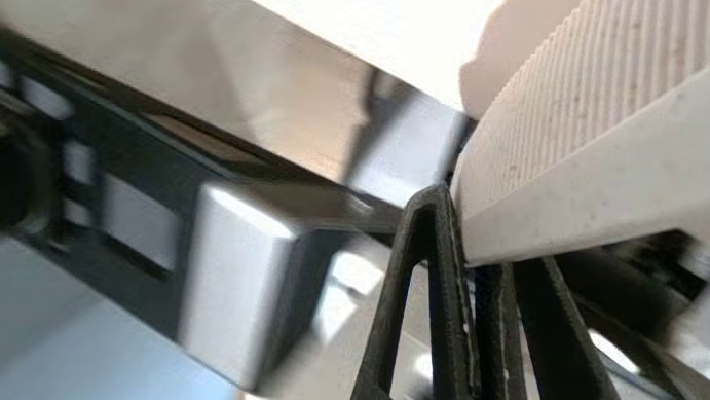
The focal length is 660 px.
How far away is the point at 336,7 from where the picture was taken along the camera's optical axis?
17.8 cm

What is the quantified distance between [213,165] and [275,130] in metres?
0.851

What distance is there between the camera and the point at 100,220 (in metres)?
0.438

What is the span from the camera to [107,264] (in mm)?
452

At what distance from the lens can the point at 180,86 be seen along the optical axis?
4.100 feet

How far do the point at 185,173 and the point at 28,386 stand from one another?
734mm

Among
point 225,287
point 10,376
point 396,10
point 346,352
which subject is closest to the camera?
point 396,10

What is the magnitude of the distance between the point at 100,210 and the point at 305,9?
0.965 ft

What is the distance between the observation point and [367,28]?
0.176 m

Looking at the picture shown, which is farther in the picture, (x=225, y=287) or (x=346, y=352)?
(x=225, y=287)

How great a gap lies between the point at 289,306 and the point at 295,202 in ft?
0.219

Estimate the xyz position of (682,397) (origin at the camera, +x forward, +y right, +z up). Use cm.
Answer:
(30.3, 15.7, -9.4)

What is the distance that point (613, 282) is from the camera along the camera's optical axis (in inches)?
14.80

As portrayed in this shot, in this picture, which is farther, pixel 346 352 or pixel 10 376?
pixel 10 376

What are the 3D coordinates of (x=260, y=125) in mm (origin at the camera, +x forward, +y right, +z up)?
(1217, -168, 133)

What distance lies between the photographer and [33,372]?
951mm

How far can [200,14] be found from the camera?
124.2 cm
